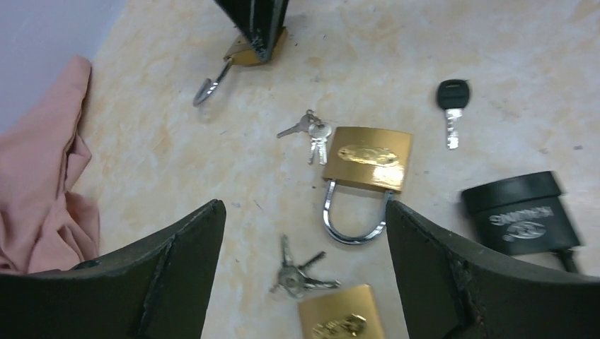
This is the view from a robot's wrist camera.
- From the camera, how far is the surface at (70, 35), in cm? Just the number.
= 51.0
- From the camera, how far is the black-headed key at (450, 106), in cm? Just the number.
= 25.2
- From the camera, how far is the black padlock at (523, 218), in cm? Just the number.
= 18.4
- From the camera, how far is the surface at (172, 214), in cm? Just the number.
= 32.6
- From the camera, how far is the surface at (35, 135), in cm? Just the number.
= 43.6
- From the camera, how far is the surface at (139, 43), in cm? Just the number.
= 49.2
